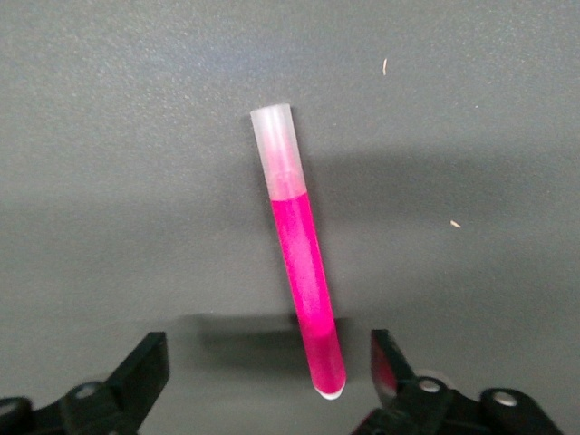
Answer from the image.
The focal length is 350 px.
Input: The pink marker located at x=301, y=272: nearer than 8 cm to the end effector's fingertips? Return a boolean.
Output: true
